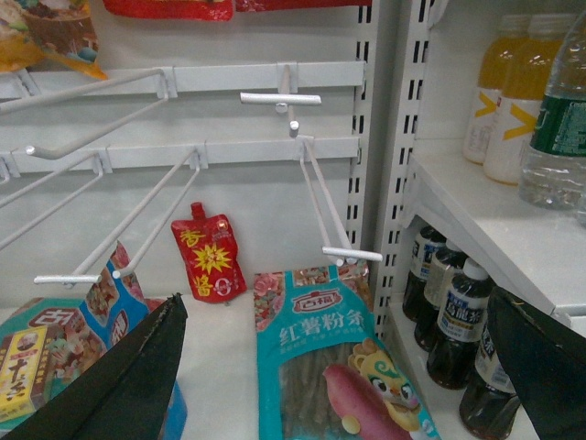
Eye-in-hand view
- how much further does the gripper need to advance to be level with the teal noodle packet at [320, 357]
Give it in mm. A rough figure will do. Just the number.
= 252
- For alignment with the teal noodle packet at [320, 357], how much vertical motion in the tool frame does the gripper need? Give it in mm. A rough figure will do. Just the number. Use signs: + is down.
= 314
